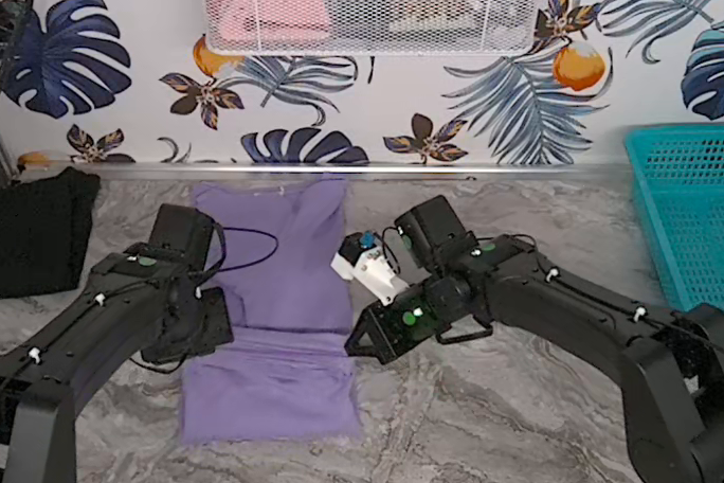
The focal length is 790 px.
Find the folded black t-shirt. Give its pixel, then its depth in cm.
(22, 237), 111.8 cm
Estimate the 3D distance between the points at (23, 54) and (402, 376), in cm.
69.5
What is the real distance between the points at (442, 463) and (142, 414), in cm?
37.4
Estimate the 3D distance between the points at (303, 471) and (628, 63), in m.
0.722
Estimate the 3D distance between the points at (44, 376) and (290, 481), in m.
0.462
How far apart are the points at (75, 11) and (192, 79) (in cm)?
18.2
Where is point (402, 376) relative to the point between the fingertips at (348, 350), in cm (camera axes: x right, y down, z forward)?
7.0, 4.0, 5.5
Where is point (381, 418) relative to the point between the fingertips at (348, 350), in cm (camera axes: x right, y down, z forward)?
4.1, 8.7, 1.8
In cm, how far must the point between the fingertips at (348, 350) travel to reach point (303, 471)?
15.3
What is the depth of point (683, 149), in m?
1.176
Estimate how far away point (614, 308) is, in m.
0.631
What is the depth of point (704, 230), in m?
1.177
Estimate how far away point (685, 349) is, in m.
0.612
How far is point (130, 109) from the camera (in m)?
1.200
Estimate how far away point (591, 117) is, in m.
1.202
